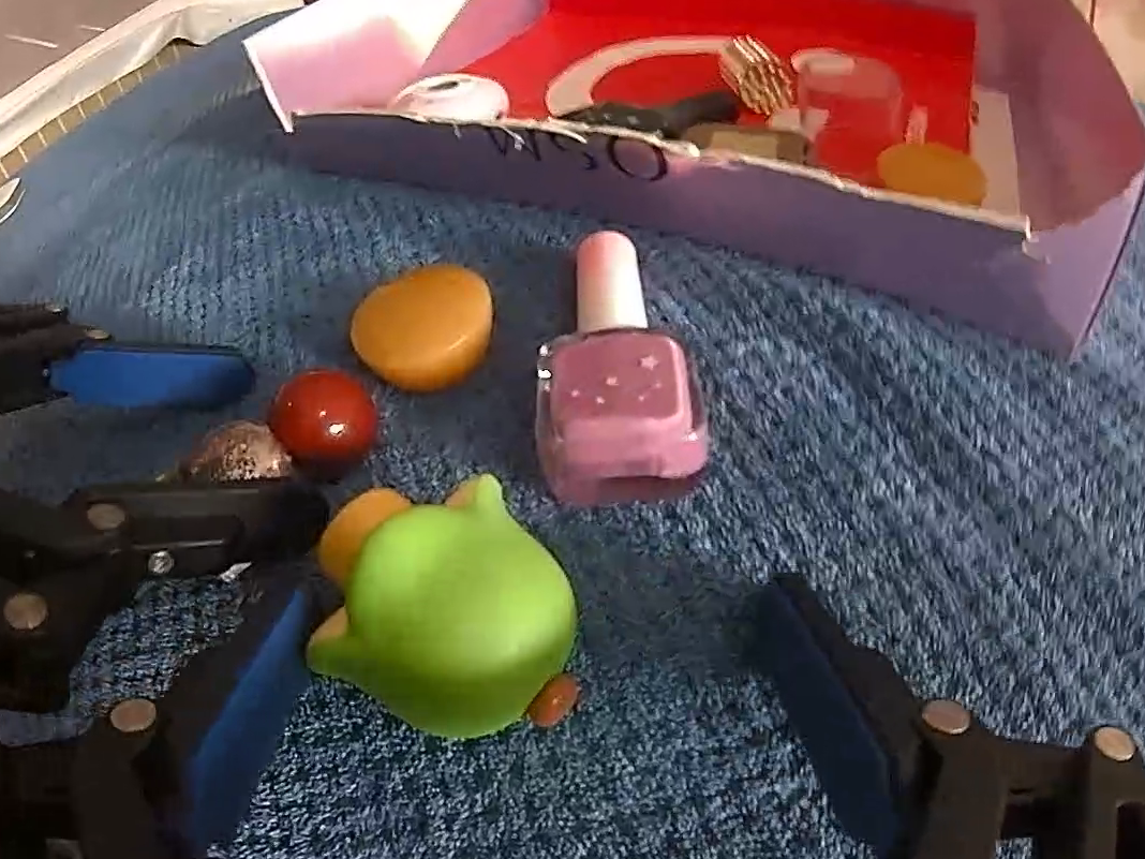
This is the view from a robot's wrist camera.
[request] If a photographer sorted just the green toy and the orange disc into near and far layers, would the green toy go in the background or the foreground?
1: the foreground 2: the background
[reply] 1
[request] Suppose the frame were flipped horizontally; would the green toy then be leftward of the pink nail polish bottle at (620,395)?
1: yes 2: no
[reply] 2
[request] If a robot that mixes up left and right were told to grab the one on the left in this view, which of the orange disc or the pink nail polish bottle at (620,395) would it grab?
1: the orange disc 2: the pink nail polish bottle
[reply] 2
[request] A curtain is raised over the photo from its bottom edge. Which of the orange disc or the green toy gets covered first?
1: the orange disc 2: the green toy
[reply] 2
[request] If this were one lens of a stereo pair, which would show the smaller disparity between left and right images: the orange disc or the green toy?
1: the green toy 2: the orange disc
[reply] 2
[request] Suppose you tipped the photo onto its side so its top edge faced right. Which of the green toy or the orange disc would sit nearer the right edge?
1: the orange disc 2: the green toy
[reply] 1
